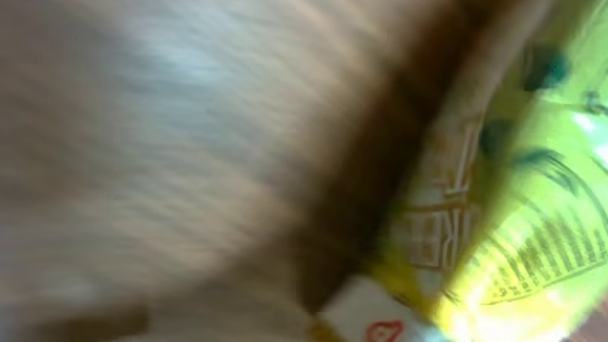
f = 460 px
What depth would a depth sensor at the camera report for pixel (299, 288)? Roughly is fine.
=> 126 millimeters, roughly.
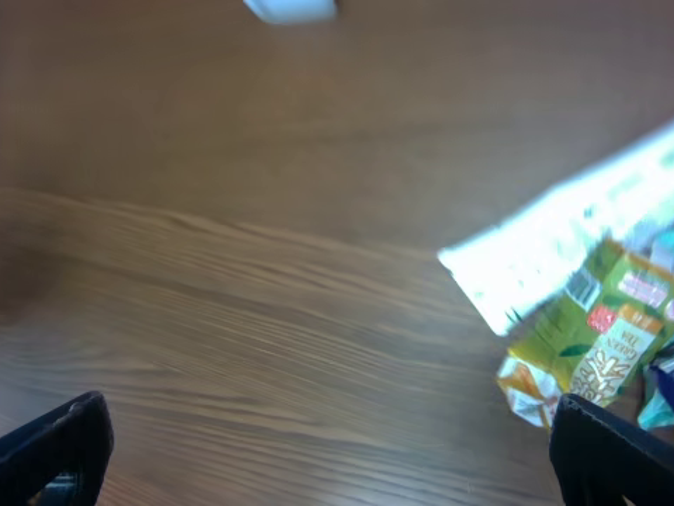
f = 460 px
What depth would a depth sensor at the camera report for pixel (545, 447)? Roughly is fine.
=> 339 millimeters, roughly.
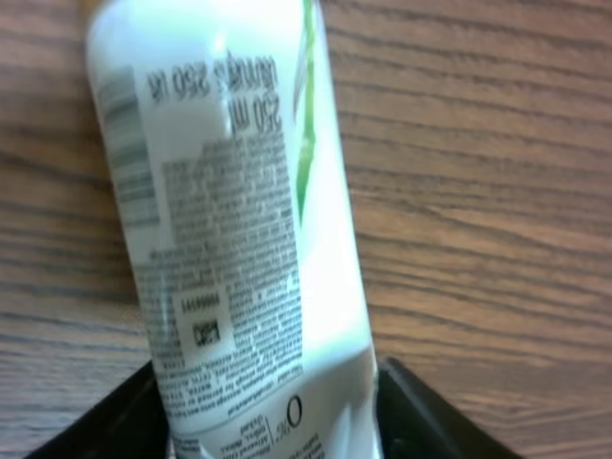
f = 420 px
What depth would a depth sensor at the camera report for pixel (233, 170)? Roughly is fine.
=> 70 millimeters, roughly.
